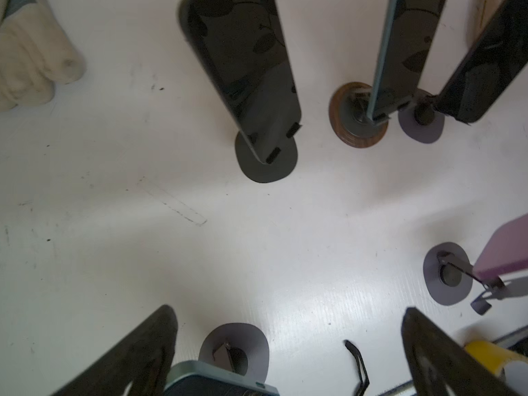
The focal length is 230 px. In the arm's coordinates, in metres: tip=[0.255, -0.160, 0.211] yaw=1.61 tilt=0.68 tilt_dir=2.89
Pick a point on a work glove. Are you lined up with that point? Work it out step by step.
Work glove: pixel (20, 55)
Going straight down, the gripper lands at: (253, 262)
Error right in the image ≈ -0.261 m
Error up in the image ≈ 0.216 m
Image right, in the arm's axes = (cos(yaw), sin(yaw)) = (cos(1.61), sin(1.61)) = (-0.039, 0.999)
Image up, in the arm's axes = (-sin(yaw), cos(yaw)) = (-0.999, -0.039)
Move = error right × image right + error up × image up = -0.261 × (-0.039, 0.999) + 0.216 × (-0.999, -0.039) = (-0.206, -0.269) m
New position = tip + move = (0.255, -0.160) + (-0.206, -0.269) = (0.049, -0.429) m
Distance to move = √((-0.206)² + (-0.269)²) = 0.339 m
Lined up (within 0.02 m)? 0.339 ≥ 0.02, so no
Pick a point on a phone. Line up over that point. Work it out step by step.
Phone: pixel (230, 24)
Going straight down, the gripper lands at: (253, 262)
Error right in the image ≈ -0.030 m
Error up in the image ≈ 0.155 m
Image right, in the arm's axes = (cos(yaw), sin(yaw)) = (cos(1.61), sin(1.61)) = (-0.039, 0.999)
Image up, in the arm's axes = (-sin(yaw), cos(yaw)) = (-0.999, -0.039)
Move = error right × image right + error up × image up = -0.030 × (-0.039, 0.999) + 0.155 × (-0.999, -0.039) = (-0.154, -0.036) m
New position = tip + move = (0.255, -0.160) + (-0.154, -0.036) = (0.101, -0.196) m
Distance to move = √((-0.154)² + (-0.036)²) = 0.158 m
Lined up before the move (within 0.02 m)? 0.158 ≥ 0.02, so no
